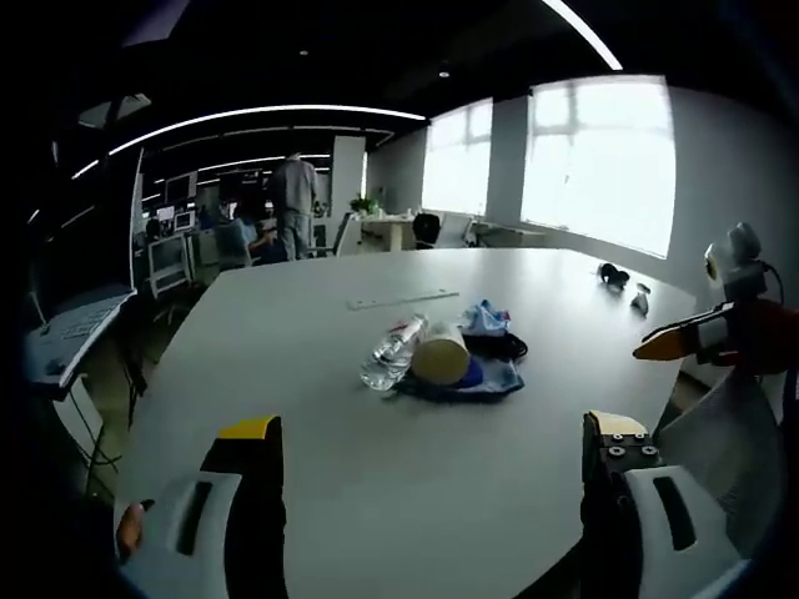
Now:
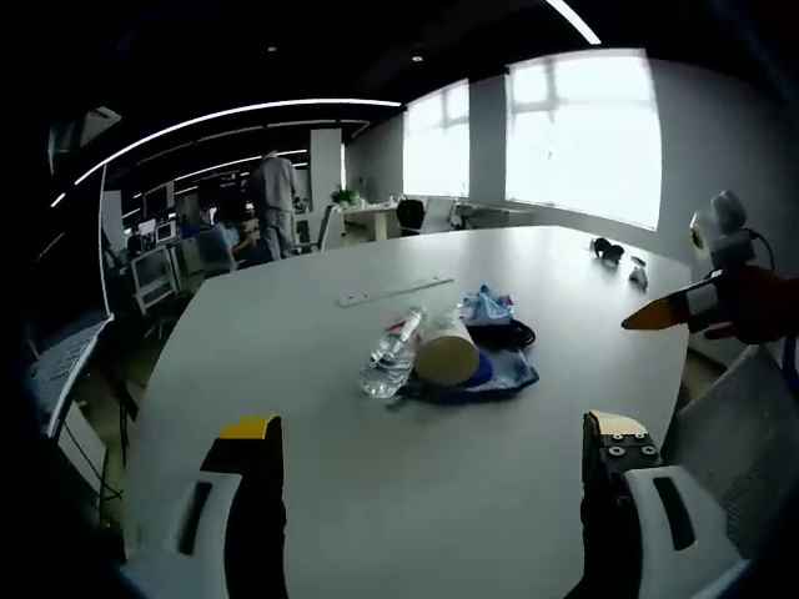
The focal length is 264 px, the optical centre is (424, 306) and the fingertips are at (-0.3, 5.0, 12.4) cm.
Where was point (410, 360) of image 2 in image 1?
[408, 359]
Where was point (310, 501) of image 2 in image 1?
[307, 491]
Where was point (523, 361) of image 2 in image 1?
[512, 370]
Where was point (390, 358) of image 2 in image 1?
[390, 356]
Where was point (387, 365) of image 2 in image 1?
[387, 362]
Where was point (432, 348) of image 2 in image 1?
[428, 350]
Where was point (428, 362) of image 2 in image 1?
[424, 362]
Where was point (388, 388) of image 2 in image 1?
[386, 382]
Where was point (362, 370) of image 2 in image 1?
[363, 364]
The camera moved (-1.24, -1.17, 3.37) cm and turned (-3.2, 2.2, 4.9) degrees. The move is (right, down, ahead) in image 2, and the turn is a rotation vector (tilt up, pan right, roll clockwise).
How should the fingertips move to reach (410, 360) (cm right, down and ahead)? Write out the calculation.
Same point in image 1: (408, 359)
Lens distortion: small
Corrected for the turn = (408, 359) rotated by (3.2, -2.2, -4.9) degrees = (402, 346)
Parallax in y = 346 - 360 = -14 px
Pixels from centre = 346 - 306 = 40 px
Depth = (focal length * move down - pixels from centre * move ahead) / parallax = (264 * (-1.17) - 40 * 3.37) / (-14) = (-308.88 - 134.8) / (-14) = -443.68 / (-14) = 31.7 cm
Right of the camera ≈ -1.8 cm
Down from the camera ≈ 6.6 cm
Offset = (right, down, depth) - fingertips = (-1.8, 6.6, 31.7) - (-0.3, 5.0, 12.4) = (-1.5, 1.6, 19.3) cm
If I closed now, would that point be between the fingertips? no
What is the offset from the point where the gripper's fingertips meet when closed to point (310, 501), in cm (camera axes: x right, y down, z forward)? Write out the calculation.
Same point in image 1: (307, 491)
Lens distortion: too large to triangulate
Depth ≈ 17.2 cm
Right of the camera ≈ -10.3 cm
Down from the camera ≈ 17.5 cm
Offset = (right, down, depth) - fingertips = (-10.3, 17.5, 17.2) - (-0.3, 5.0, 12.4) = (-10.0, 12.5, 4.8) cm
If I closed now, would that point be between the fingertips? no
